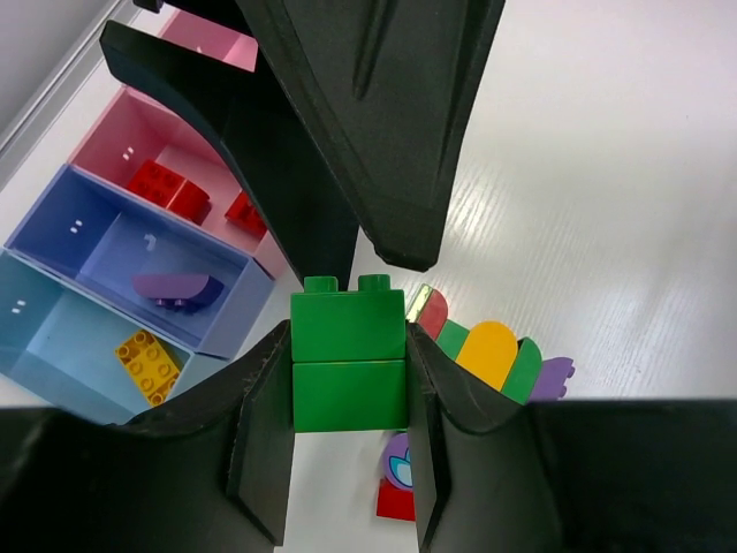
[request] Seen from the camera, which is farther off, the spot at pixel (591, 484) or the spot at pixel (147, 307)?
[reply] That's the spot at pixel (147, 307).
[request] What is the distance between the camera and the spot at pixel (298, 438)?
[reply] It's roughly 348 mm from the lens.
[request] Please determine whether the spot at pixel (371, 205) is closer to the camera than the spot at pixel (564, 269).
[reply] Yes
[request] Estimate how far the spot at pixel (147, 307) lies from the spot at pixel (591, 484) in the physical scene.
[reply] ~402 mm
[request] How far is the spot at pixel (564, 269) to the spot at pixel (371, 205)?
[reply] Looks like 329 mm.
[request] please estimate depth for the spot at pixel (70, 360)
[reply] I'd say 367 mm.
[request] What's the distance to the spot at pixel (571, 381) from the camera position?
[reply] Estimated at 351 mm.
